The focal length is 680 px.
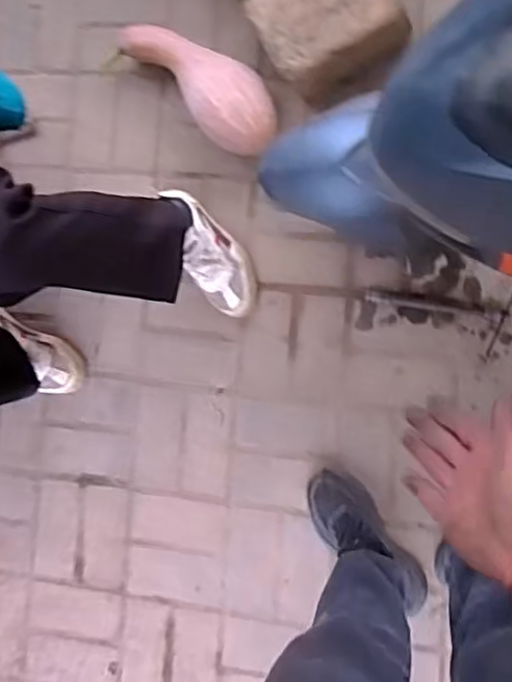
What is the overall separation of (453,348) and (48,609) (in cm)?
90.9

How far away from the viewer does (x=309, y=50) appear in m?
1.071

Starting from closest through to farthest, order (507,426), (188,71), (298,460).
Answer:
(507,426)
(188,71)
(298,460)

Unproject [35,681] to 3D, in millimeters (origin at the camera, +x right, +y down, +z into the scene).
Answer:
(-397, 613, 1427)

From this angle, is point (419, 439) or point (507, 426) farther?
point (419, 439)

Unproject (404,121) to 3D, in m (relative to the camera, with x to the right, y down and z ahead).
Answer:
(0.117, -0.174, 0.503)

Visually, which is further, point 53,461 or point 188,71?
point 53,461

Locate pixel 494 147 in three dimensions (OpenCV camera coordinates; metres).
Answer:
(0.155, -0.126, 0.410)

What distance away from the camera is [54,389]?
4.443ft

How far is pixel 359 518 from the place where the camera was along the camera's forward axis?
1.187 meters

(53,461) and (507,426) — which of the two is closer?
(507,426)

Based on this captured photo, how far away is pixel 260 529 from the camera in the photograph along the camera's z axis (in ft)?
4.274

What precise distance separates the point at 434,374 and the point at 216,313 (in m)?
0.416

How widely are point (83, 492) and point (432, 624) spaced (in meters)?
0.674

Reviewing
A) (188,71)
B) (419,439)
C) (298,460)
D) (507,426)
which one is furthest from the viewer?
(298,460)

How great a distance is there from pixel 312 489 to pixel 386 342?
28.5cm

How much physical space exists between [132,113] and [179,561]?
0.852 metres

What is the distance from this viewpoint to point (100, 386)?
1368 mm

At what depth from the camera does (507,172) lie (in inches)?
16.44

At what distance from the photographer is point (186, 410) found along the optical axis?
1319 mm

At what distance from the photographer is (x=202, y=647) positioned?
134.8cm

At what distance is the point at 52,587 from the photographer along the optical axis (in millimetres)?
1416

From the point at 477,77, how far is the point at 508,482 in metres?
0.279
